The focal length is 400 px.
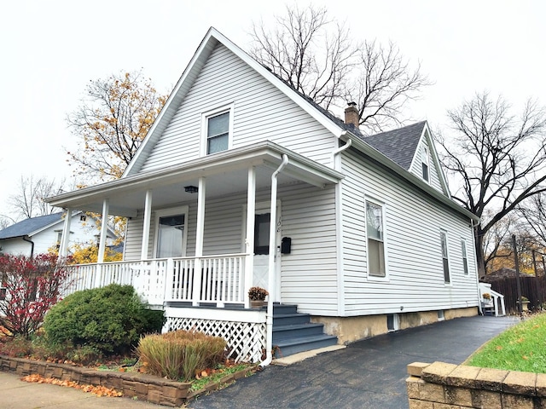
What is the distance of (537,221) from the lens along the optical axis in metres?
33.7

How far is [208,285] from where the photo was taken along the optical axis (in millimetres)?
6809

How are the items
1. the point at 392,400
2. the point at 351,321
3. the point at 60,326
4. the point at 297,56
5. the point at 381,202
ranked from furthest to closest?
the point at 297,56, the point at 381,202, the point at 351,321, the point at 60,326, the point at 392,400

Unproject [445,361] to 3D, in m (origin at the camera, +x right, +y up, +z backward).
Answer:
(2.51, -2.29, -5.79)

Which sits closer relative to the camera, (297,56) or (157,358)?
(157,358)

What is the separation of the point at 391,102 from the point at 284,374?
78.3 ft

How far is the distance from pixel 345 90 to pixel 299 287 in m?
20.1

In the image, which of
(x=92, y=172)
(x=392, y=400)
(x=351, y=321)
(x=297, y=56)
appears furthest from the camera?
(x=297, y=56)

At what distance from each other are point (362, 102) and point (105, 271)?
21.5m

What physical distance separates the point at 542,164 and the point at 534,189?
2.37 metres

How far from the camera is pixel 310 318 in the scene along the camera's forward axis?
299 inches

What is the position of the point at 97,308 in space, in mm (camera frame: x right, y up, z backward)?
(-2819, -1681, -6402)

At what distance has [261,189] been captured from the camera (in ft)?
28.6

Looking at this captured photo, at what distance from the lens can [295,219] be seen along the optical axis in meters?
8.19

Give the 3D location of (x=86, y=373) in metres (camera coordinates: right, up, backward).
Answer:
(-2.53, -2.30, -5.41)

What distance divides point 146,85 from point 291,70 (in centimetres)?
924

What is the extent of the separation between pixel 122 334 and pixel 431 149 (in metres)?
11.8

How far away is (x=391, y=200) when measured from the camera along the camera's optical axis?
9.88 meters

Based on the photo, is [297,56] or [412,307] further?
[297,56]

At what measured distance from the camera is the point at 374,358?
612 centimetres

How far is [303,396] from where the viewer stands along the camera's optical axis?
4.39 meters

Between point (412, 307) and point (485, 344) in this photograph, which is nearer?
point (485, 344)

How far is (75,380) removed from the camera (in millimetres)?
5559
